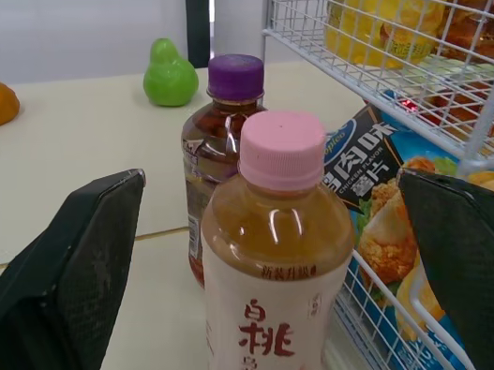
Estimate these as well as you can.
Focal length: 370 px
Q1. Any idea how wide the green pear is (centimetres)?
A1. 6.9 cm.

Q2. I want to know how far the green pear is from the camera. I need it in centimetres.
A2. 48.1 cm.

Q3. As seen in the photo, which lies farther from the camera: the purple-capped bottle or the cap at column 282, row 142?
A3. The purple-capped bottle.

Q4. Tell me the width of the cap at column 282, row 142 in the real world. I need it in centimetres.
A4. 2.8 cm.

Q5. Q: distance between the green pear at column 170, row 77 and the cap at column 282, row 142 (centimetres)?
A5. 38.8 cm.

